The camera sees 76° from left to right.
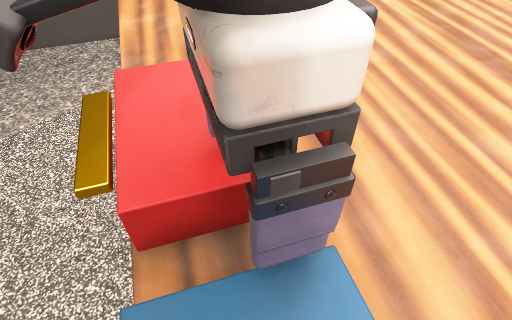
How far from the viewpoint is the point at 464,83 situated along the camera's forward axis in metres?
0.39

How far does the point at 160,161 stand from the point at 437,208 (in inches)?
8.73

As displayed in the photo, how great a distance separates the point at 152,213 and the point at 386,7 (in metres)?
0.54

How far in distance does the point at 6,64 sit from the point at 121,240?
3.926 ft

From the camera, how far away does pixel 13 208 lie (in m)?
1.31

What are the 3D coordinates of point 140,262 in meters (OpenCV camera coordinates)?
(-0.083, 0.073, 0.235)

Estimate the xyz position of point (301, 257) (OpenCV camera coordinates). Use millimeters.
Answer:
(25, 54, 182)

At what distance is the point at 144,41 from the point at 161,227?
0.34 m

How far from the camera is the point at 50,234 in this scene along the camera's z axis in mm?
1222

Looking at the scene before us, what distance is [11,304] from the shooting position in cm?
104.4

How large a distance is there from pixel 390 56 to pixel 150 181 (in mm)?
368

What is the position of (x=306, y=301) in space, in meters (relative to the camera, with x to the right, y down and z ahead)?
(0.026, 0.072, 0.166)

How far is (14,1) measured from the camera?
11.8 centimetres

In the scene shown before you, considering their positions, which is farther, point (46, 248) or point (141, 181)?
point (46, 248)

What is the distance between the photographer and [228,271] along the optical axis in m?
0.23

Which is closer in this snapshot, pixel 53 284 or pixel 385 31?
pixel 385 31

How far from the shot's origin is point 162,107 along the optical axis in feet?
0.92

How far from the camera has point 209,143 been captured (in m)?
0.25

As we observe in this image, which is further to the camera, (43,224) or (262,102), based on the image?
(43,224)

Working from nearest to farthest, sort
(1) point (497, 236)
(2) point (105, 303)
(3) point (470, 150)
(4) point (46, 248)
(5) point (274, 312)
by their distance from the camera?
(5) point (274, 312) < (1) point (497, 236) < (3) point (470, 150) < (2) point (105, 303) < (4) point (46, 248)

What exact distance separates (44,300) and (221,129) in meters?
1.24

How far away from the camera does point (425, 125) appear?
34.0 centimetres

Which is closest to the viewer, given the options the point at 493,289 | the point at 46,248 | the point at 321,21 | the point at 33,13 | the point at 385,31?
the point at 321,21
